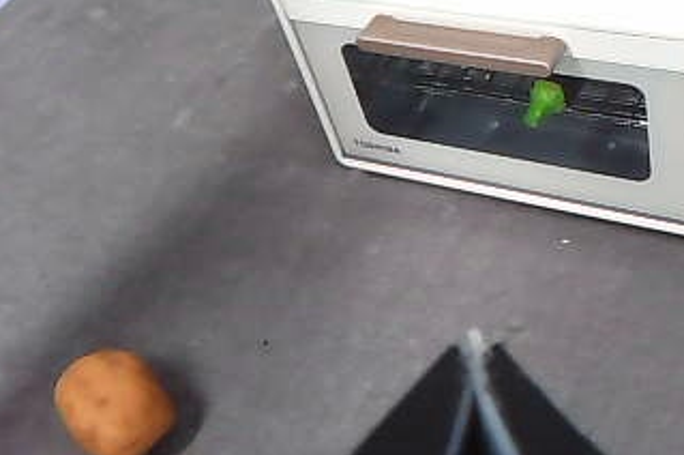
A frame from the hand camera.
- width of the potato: 8.0 centimeters
